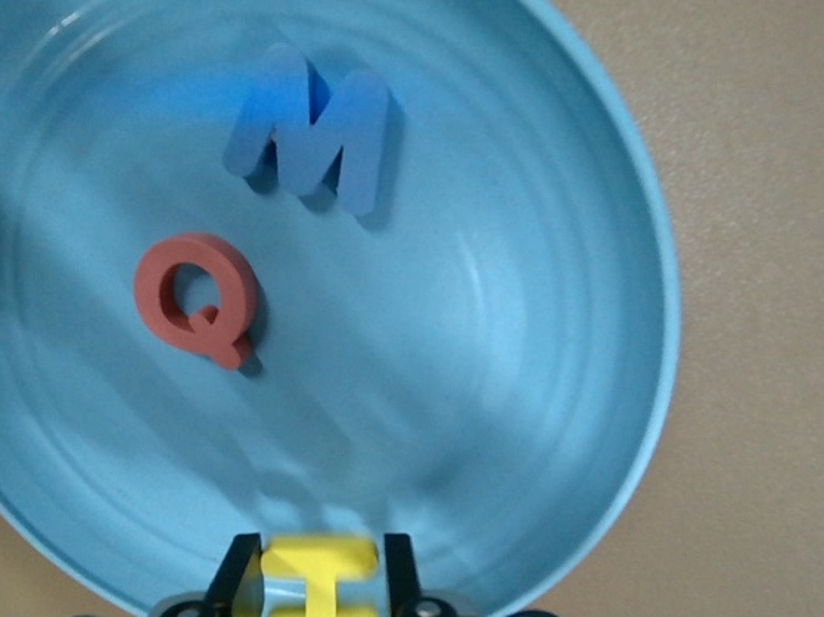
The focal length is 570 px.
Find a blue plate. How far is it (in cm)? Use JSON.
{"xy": [460, 376], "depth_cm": 15.2}
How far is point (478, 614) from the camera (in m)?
0.147
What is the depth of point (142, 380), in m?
0.168
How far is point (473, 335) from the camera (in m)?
0.147
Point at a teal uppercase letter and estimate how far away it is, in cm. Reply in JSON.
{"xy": [348, 131], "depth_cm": 12.8}
